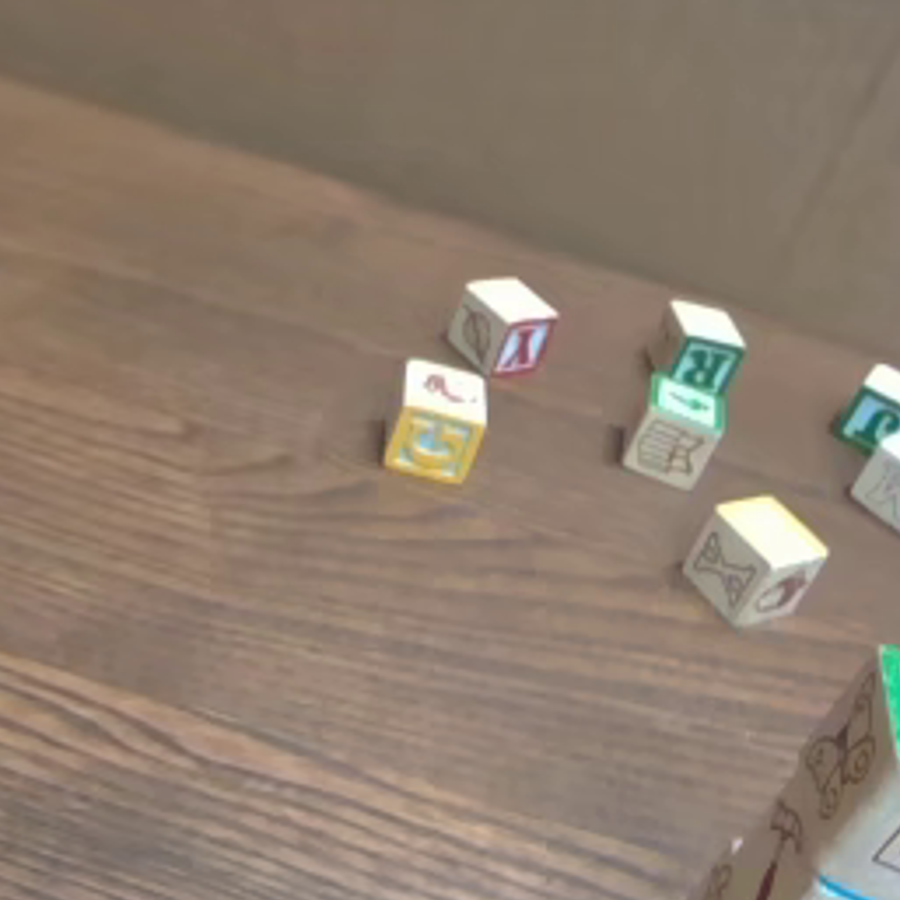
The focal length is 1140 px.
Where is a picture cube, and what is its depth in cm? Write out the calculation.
Pixel: (442, 393)
Opposite edges: (425, 478), (453, 369)
Apparent size = √((453 − 425)² + (478 − 369)²) = 113 px
True size ≈ 4.0 cm
Depth = focal length × true size / apparent size = 1140 × 4.0 / 113 = 40.4 cm
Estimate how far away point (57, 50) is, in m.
0.65
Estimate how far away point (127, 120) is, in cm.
62.2
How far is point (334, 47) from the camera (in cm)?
60.7
